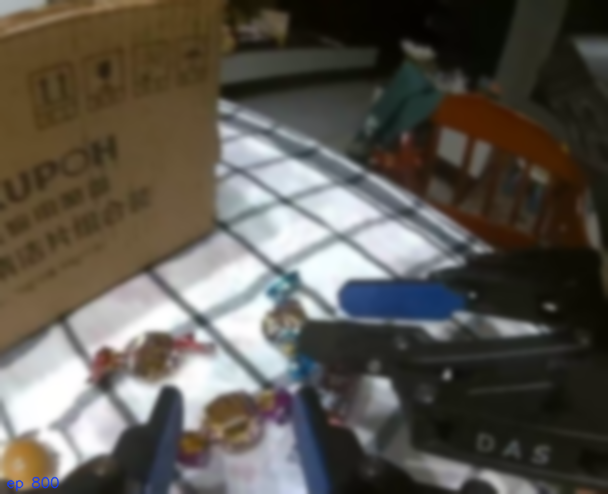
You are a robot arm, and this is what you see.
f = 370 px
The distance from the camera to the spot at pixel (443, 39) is 139.3 in.
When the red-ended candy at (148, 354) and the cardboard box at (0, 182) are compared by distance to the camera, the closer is the cardboard box.
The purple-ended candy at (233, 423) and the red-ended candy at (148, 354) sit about 1.9 in from each other.
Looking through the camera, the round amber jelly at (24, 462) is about 3.9 in away.
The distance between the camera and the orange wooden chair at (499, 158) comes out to 19.7 in.
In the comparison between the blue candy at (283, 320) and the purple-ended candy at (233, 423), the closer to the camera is the purple-ended candy.
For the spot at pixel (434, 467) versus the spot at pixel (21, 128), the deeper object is the spot at pixel (434, 467).
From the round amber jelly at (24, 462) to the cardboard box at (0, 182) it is 4.6 in.
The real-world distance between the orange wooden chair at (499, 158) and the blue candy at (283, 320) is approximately 19.0 in.
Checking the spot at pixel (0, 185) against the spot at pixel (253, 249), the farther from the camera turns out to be the spot at pixel (253, 249).
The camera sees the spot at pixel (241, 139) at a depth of 13.8 in.
